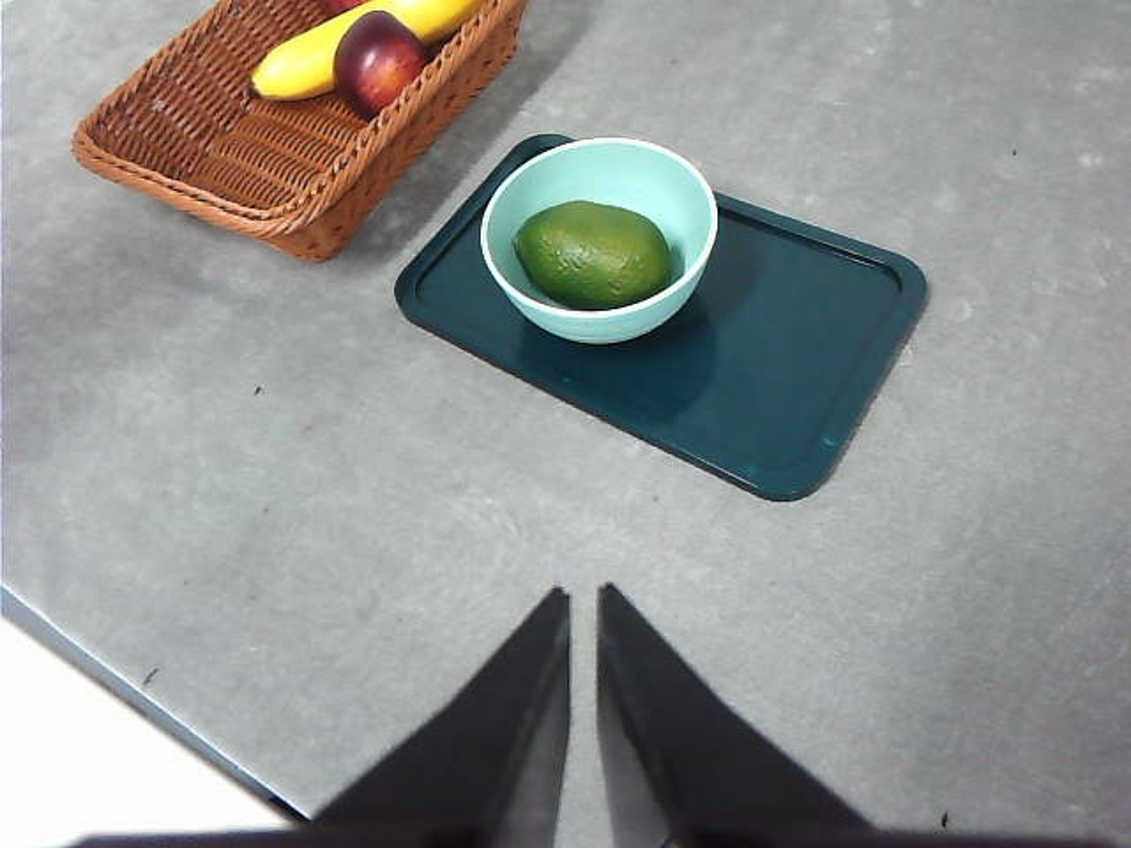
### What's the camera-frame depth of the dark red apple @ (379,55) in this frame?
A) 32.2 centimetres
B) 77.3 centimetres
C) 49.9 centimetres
C) 49.9 centimetres

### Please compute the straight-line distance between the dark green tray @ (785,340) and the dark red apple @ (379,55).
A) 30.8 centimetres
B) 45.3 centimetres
A) 30.8 centimetres

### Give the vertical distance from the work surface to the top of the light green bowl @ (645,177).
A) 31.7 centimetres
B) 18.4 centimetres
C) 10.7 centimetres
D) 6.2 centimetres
D) 6.2 centimetres

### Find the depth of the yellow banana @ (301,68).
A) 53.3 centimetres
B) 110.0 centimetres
A) 53.3 centimetres

